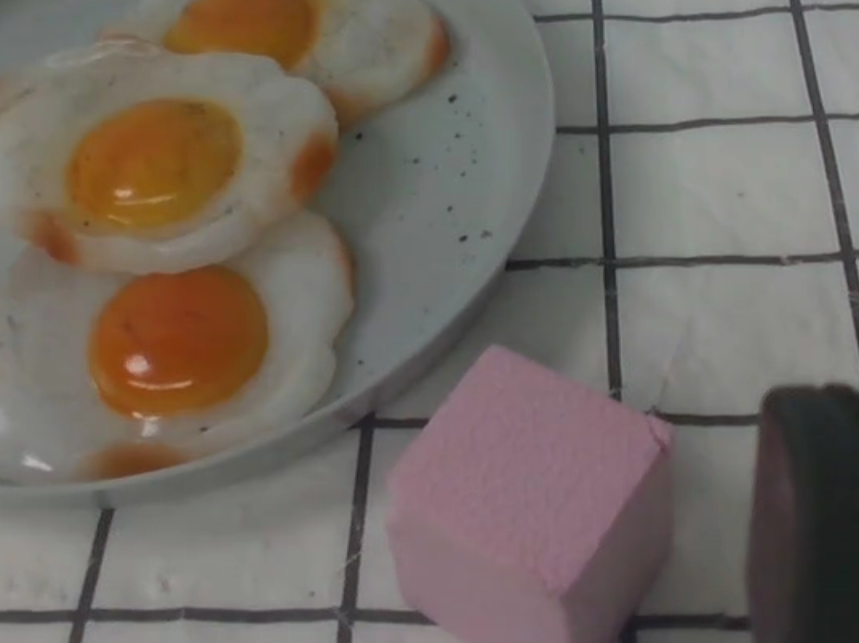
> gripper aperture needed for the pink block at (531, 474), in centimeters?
4.6 cm
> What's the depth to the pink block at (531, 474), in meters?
0.230 m
